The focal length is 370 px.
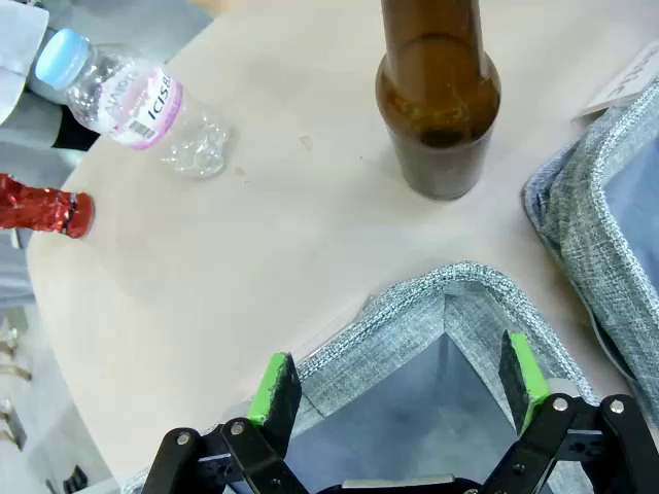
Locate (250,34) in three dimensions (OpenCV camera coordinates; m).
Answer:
(-0.074, -0.203, 0.300)

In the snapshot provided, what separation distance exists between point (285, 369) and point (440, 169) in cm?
11.8

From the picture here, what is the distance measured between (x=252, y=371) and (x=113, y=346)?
0.518ft

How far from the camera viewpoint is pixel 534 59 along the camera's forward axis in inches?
8.94

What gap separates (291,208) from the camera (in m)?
0.271

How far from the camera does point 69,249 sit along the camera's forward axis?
345 millimetres

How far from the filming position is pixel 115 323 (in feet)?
1.029

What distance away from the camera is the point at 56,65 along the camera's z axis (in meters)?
0.135

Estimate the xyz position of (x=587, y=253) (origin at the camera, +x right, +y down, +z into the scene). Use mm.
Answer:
(118, 0, 142)

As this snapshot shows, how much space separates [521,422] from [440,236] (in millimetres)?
159

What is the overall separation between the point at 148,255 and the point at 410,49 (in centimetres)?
28.4

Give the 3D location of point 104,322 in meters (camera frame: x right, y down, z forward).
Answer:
(-0.223, 0.069, 0.318)

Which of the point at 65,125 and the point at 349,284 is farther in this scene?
the point at 65,125

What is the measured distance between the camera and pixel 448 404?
21.9 cm

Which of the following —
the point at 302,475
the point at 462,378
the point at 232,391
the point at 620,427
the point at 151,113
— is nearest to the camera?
the point at 620,427

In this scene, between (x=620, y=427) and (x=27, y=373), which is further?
(x=27, y=373)

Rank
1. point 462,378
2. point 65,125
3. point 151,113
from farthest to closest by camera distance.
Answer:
1. point 65,125
2. point 462,378
3. point 151,113

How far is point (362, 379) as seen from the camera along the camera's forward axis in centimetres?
23.2

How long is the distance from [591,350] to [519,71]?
0.206m

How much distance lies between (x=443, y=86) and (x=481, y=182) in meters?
0.131

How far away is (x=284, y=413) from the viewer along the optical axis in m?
0.115

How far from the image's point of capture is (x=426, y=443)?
221 mm

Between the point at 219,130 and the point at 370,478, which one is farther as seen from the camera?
the point at 219,130
